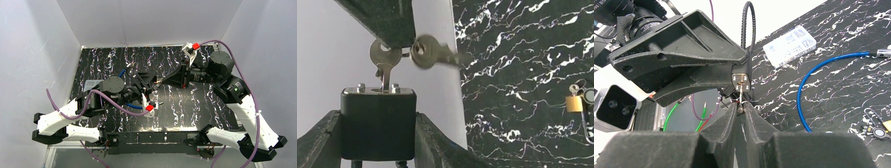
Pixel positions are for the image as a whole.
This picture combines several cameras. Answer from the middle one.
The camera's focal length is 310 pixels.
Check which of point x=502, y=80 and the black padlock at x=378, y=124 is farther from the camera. point x=502, y=80
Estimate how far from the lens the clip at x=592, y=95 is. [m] ~0.531 metres
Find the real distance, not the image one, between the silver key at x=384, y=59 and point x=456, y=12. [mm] ~795 millimetres
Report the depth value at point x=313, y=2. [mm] ~741 millimetres
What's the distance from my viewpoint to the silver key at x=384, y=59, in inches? ~5.4 inches
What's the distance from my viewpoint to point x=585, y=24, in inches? ~22.2 inches
